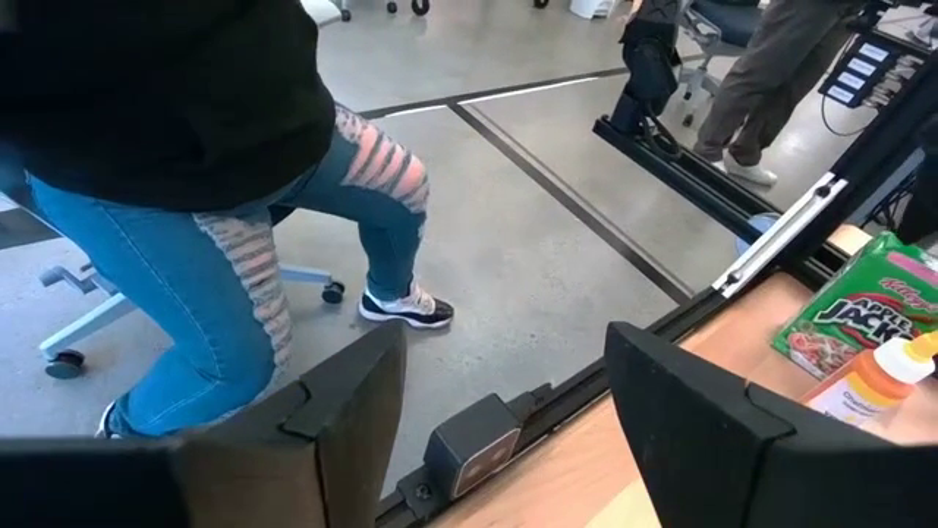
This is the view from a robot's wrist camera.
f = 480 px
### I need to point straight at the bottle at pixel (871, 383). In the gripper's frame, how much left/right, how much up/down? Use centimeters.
right 26.3cm, down 13.3cm

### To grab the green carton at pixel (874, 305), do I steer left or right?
right

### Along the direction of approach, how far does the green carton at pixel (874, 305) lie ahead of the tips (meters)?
0.226m

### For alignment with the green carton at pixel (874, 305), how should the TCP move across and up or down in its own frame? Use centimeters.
right 29.5cm, down 10.0cm

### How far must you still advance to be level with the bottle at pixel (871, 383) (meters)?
0.175m

